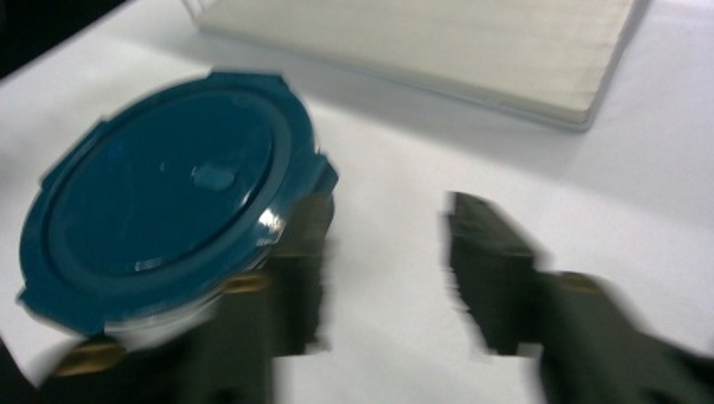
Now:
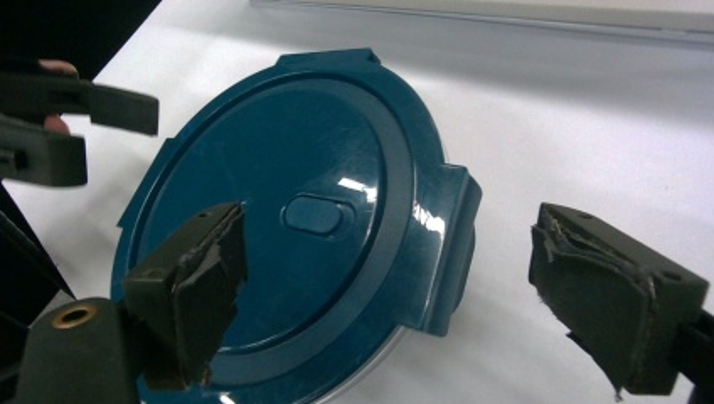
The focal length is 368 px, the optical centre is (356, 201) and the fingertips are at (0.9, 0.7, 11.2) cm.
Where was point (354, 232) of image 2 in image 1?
[241, 191]
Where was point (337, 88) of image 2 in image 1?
[250, 99]
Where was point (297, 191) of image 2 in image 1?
[205, 163]
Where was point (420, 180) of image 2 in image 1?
[295, 161]
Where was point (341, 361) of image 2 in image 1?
[214, 270]
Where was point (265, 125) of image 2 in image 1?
[189, 117]
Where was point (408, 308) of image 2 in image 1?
[268, 235]
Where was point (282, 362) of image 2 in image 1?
[170, 275]
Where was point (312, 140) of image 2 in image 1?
[223, 130]
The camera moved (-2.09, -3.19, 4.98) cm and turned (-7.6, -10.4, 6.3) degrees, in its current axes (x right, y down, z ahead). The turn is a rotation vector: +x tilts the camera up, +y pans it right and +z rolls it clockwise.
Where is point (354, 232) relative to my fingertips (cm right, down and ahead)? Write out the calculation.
Same point in image 1: (241, 191)
Lens distortion: small
Corrected for the turn = (241, 191) rotated by (7.6, 10.4, -6.3) degrees = (307, 152)
Parallax in y = 152 − 232 = -80 px
Pixels from centre = 152 − 201 = -49 px
Depth = (focal length × move down − pixels from centre × move ahead) / parallax = (368 × (-3.19) − (-49) × 4.98) / (-80) = (-1173.92 − (-244.02)) / (-80) = -929.9 / (-80) = 11.6 cm
Right of the camera = (x − centre x) × depth / focal length = (354 − 356) × 11.6 / 368 = -0.1 cm
Down from the camera = (y − centre y) × depth / focal length = (232 − 201) × 11.6 / 368 = 1.0 cm
Offset = (right, down, depth) − fingertips = (-0.1, 1.0, 11.6) − (0.9, 0.7, 11.2) = (-1.0, 0.3, 0.4) cm
Between the fingers? yes
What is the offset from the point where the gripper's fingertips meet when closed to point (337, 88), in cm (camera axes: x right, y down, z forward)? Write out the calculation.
Same point in image 1: (250, 99)
Lens distortion: small
Corrected for the turn = (250, 99) rotated by (7.6, 10.4, -6.3) degrees = (303, 58)
Parallax in x = 303 − 337 = -34 px
Pixels from centre = 303 − 356 = -53 px
Depth = (focal length × move right − pixels from centre × move ahead) / parallax = (368 × (-2.09) − (-53) × 4.98) / (-34) = (-769.12 − (-263.94)) / (-34) = -505.18 / (-34) = 14.9 cm
Right of the camera = (x − centre x) × depth / focal length = (337 − 356) × 14.9 / 368 = -0.8 cm
Down from the camera = (y − centre y) × depth / focal length = (88 − 201) × 14.9 / 368 = -4.6 cm
Offset = (right, down, depth) − fingertips = (-0.8, -4.6, 14.9) − (0.9, 0.7, 11.2) = (-1.7, -5.3, 3.7) cm
Between the fingers? no
